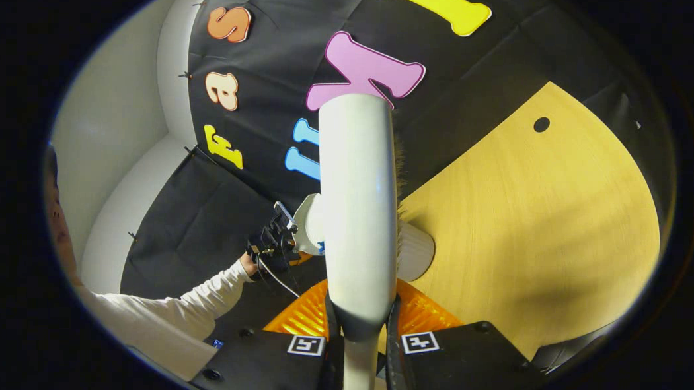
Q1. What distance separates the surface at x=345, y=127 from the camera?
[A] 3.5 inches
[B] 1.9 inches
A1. A

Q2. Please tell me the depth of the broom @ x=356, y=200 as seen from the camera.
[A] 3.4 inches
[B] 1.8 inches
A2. A

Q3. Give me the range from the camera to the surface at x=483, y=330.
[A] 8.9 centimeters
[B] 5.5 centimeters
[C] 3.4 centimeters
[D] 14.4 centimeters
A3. B

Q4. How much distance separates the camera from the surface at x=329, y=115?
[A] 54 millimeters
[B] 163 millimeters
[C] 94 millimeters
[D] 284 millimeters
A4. C

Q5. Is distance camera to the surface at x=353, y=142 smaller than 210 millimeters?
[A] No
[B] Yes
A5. B

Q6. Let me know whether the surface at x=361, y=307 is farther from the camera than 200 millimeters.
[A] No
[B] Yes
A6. A

